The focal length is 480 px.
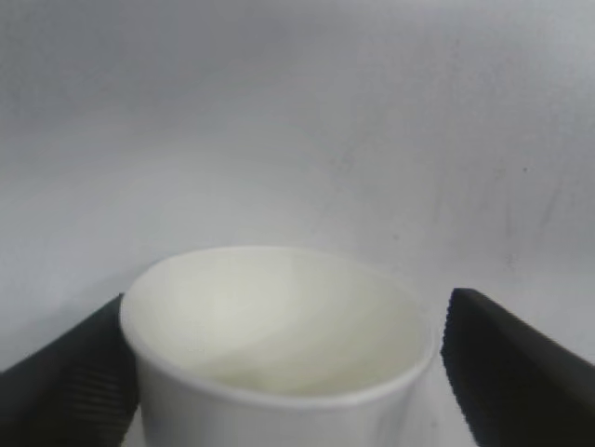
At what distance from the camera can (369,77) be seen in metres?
0.129

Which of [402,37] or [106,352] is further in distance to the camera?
[402,37]

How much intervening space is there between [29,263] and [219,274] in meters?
0.053

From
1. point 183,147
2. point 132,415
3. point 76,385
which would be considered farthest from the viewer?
point 183,147

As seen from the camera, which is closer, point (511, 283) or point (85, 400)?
point (85, 400)

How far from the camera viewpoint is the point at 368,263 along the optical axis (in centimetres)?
13.7

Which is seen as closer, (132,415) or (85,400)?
(85,400)

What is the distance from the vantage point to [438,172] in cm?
13.3

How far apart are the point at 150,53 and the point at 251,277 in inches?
2.58

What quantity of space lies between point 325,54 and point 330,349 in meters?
0.080

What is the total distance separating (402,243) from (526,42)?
0.063 meters

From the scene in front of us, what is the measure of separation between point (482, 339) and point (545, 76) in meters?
0.074

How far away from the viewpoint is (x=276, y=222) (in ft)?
0.442

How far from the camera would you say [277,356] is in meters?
0.134

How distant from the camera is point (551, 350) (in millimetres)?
89

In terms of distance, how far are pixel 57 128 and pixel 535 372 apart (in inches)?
4.95

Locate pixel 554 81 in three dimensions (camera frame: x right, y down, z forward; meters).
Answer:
(0.067, -0.035, 0.130)

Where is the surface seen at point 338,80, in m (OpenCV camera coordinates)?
(0.009, -0.035, 0.129)

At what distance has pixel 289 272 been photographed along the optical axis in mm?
135

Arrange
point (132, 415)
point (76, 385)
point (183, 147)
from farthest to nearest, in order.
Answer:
point (183, 147), point (132, 415), point (76, 385)

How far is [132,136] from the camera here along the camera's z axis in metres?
0.130

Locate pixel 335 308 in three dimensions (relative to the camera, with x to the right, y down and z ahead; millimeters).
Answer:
(9, 27, 135)

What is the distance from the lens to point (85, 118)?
0.129 meters
